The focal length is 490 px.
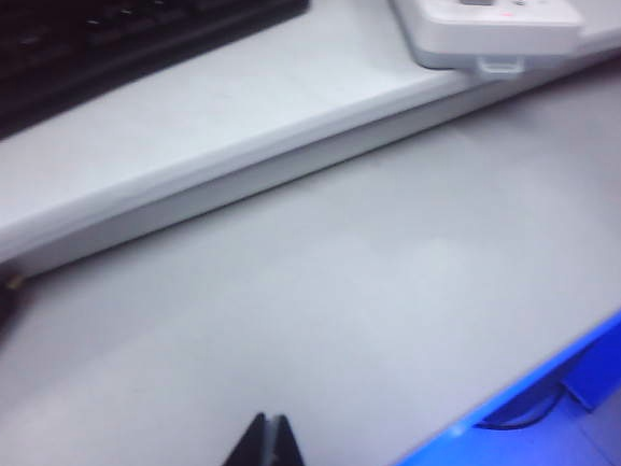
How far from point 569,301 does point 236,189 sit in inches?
6.65

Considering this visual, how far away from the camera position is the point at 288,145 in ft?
0.753

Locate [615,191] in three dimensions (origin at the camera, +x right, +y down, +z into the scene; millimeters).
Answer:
(179, -25, 286)

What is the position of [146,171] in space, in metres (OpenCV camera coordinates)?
(-0.067, -0.025, 0.200)

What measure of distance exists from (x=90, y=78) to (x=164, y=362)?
0.130m

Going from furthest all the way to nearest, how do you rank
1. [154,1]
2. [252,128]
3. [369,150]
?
[369,150] → [154,1] → [252,128]

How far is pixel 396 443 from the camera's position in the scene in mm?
185

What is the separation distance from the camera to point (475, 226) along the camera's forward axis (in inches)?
10.32

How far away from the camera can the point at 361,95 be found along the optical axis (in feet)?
0.803

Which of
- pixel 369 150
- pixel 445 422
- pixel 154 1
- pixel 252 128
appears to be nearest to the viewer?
pixel 445 422

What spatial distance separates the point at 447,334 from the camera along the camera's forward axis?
217 mm

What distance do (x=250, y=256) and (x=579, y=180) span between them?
202 mm

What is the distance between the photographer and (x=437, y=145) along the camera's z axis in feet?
1.006

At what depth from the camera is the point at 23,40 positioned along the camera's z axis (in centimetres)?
22.5

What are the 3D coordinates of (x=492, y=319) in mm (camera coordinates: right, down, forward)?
(83, 39, 223)

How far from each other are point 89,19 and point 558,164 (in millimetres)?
275

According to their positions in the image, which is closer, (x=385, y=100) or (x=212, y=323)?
(x=212, y=323)

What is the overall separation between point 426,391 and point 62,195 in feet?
0.532

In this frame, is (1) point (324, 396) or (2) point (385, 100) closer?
(1) point (324, 396)

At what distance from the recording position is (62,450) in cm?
18.0

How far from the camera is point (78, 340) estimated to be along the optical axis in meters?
0.208

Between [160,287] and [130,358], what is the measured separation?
0.035 metres

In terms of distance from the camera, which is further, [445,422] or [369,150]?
[369,150]
